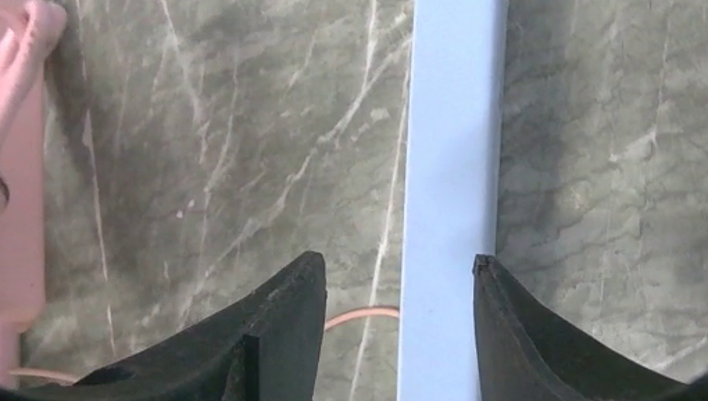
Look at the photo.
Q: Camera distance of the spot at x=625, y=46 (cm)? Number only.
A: 19.6
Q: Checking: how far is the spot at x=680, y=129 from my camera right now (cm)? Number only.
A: 18.7
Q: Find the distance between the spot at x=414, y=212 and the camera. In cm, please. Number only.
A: 19.0
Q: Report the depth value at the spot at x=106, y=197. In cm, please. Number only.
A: 36.3
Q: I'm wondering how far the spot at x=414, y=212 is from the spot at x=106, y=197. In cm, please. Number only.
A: 23.7
